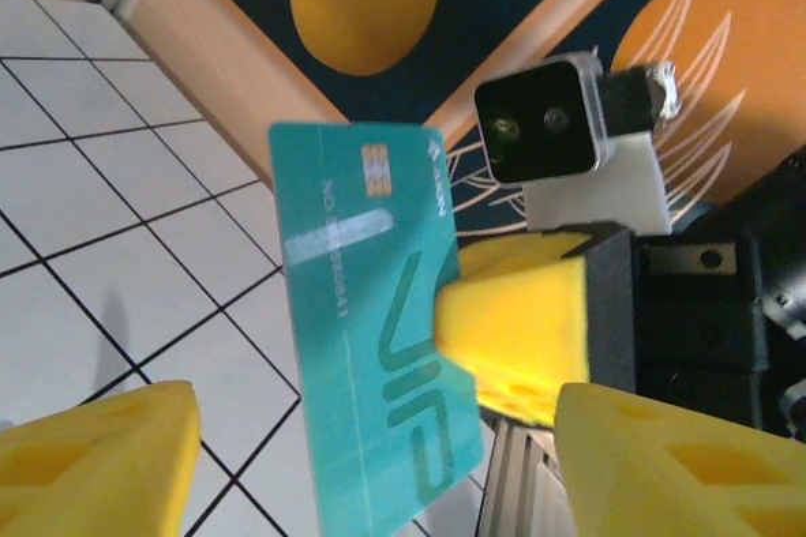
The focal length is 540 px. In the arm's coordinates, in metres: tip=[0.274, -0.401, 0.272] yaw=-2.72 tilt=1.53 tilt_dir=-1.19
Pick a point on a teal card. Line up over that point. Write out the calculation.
Teal card: at (362, 188)
Spot straight below the gripper: (325, 448)
Gap right in the picture ≈ -0.018 m (measured in the arm's xy plane; from this camera angle, the point appears right of the landing spot)
Gap up in the picture ≈ 0.035 m
Picture right, in the arm's axes = (cos(yaw), sin(yaw)) = (cos(-2.72), sin(-2.72)) = (-0.912, -0.409)
Picture up, in the arm's axes = (-sin(yaw), cos(yaw)) = (0.409, -0.912)
Move = gap right × picture right + gap up × picture up = -0.018 × (-0.912, -0.409) + 0.035 × (0.409, -0.912) = (0.031, -0.025) m
Goal = tip + move = (0.274, -0.401) + (0.031, -0.025) = (0.305, -0.426) m
Length of the move = √(0.031² + (-0.025)²) = 0.040 m
Lined up already (within 0.02 m)? 0.040 ≥ 0.02, so no
